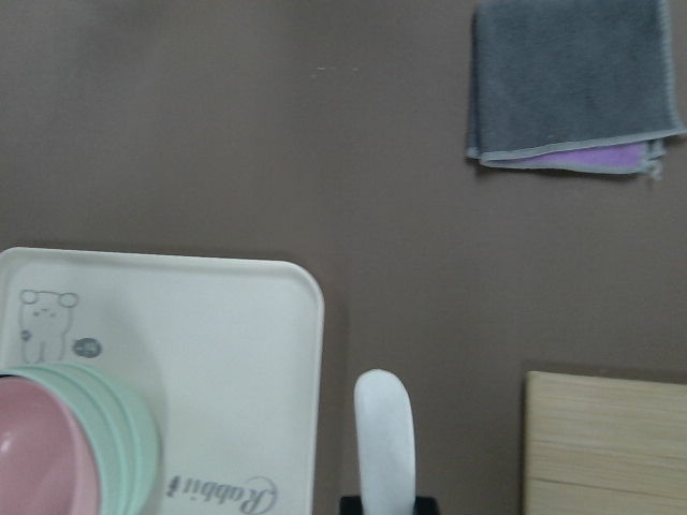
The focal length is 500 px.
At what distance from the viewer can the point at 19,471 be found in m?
0.335

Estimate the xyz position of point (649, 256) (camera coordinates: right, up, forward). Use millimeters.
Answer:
(197, -1, 320)

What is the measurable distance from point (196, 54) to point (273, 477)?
34.5 centimetres

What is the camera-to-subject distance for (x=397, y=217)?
0.362m

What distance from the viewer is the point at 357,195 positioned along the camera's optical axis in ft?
1.218

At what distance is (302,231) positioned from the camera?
0.378 m

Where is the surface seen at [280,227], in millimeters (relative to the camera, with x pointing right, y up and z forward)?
(-49, 22, 383)

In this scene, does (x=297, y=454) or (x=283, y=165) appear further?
(x=283, y=165)

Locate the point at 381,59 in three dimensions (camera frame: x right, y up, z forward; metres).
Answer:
(0.028, 0.151, 0.381)

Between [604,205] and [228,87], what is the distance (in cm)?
30.0

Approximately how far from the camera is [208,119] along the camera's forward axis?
41.0 cm

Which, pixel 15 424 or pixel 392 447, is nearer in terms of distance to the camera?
pixel 392 447

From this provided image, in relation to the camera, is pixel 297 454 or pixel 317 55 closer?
pixel 297 454

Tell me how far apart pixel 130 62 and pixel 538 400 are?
0.423 meters

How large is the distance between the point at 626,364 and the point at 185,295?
1.040 feet

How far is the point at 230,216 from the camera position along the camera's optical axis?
394mm

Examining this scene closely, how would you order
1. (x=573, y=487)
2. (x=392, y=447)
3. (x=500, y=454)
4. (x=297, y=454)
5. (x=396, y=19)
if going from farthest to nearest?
1. (x=396, y=19)
2. (x=297, y=454)
3. (x=500, y=454)
4. (x=573, y=487)
5. (x=392, y=447)

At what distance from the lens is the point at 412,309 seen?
13.82 inches

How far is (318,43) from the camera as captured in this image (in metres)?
0.395

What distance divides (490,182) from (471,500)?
0.214m

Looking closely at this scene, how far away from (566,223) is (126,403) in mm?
321

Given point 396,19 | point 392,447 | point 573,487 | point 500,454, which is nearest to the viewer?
point 392,447

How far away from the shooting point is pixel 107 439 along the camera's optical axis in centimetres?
30.4
